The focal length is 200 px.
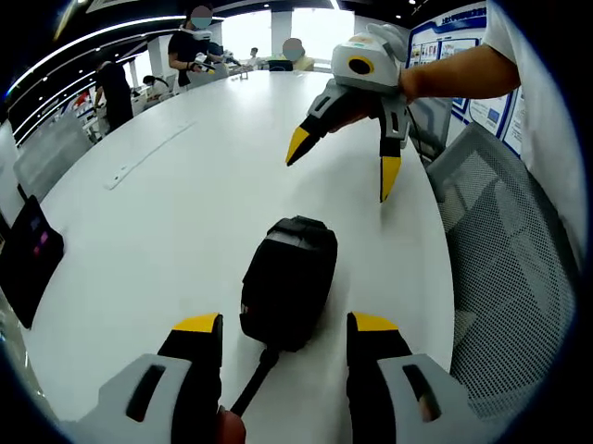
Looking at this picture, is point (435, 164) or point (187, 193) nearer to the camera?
point (187, 193)

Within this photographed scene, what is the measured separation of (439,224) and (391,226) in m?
0.09

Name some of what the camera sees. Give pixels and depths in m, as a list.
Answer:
- dark strap (256, 384): 0.113 m
- tape measure (289, 278): 0.093 m

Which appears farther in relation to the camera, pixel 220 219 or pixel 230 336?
pixel 220 219

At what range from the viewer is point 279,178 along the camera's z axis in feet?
0.92

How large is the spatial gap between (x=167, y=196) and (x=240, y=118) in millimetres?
315

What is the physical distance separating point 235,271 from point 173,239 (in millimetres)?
94

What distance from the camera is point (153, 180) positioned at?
283mm

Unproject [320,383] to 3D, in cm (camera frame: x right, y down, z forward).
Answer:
(2.3, 12.9, 11.9)

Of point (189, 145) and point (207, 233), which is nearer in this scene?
point (207, 233)

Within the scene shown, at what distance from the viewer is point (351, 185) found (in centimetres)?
27.4

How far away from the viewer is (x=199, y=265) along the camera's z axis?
189mm

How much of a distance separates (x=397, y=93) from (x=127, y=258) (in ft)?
1.27

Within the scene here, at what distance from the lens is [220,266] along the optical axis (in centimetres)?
18.9

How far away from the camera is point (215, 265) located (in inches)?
7.45

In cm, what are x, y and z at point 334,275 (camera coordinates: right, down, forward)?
(4.3, 5.0, 18.7)

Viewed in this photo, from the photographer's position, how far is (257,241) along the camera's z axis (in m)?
0.21

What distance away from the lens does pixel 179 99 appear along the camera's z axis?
762mm
